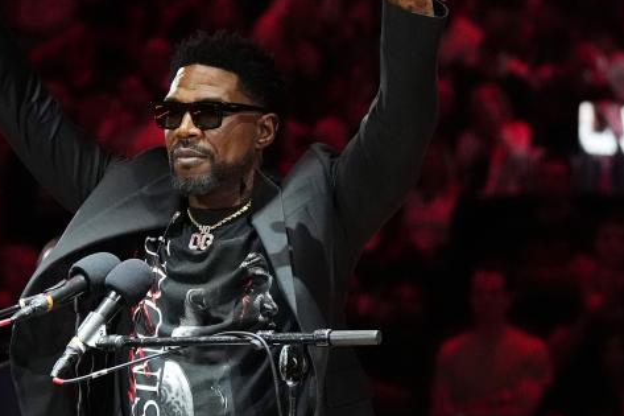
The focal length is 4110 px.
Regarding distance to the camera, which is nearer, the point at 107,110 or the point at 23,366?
the point at 23,366

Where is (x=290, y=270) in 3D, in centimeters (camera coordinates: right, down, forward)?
(-4, 12, 787)

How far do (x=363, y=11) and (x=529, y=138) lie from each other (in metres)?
2.21

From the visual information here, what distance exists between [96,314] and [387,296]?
9267mm

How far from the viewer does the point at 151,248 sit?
831 cm

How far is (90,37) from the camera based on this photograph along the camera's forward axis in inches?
834

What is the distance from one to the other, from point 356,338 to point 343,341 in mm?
59

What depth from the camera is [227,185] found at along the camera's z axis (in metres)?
8.19

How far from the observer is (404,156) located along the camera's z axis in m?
7.83

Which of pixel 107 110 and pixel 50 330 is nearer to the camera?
pixel 50 330

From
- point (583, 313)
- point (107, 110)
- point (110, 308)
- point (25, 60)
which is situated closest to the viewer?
point (110, 308)

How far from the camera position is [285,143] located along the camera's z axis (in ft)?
61.1

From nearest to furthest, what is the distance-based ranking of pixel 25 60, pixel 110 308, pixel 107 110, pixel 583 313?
pixel 110 308
pixel 25 60
pixel 583 313
pixel 107 110

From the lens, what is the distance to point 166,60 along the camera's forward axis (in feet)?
64.7

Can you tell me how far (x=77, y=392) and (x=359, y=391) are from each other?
610 mm

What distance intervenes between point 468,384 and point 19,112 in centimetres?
709

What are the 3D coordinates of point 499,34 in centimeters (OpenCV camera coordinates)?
(89, -82, 1957)

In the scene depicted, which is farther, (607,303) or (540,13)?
(540,13)

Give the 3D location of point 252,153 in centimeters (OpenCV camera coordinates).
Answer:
(-12, -11, 826)

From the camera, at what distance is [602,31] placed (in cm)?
1955

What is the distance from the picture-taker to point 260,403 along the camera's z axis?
25.6ft

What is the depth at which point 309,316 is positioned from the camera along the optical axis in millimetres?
7747

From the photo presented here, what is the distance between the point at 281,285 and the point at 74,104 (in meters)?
12.3
